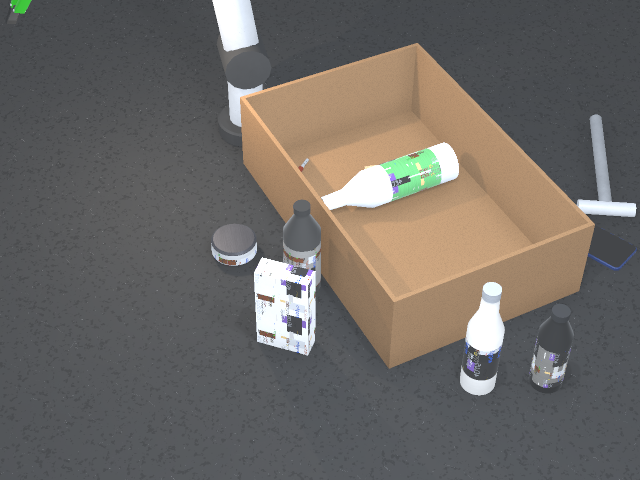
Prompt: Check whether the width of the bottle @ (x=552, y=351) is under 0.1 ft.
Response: no

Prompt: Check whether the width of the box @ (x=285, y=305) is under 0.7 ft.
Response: yes

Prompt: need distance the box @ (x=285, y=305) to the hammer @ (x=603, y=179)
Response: 2.5 ft

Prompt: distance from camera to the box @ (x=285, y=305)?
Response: 6.3 ft

